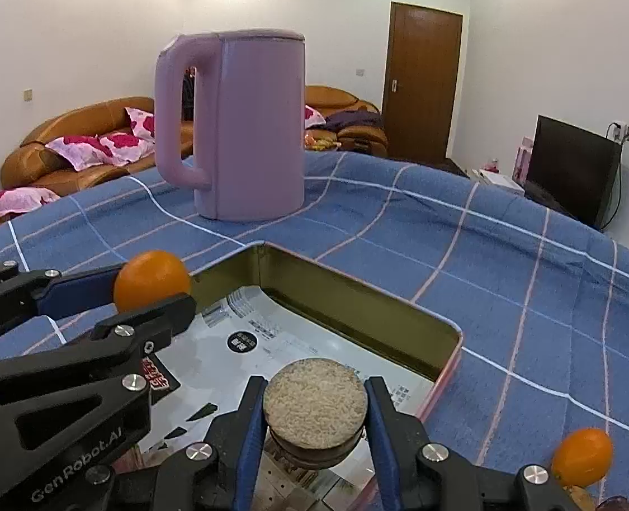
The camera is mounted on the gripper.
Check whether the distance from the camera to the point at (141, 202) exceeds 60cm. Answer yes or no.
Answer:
No.
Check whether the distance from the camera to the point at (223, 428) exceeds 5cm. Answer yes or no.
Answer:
Yes.
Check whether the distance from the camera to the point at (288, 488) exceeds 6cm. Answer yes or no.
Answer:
Yes.
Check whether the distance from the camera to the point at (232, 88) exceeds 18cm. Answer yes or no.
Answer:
Yes.
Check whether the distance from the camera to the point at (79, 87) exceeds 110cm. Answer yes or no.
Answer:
Yes.
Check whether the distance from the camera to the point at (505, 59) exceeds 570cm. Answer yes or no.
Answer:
No.
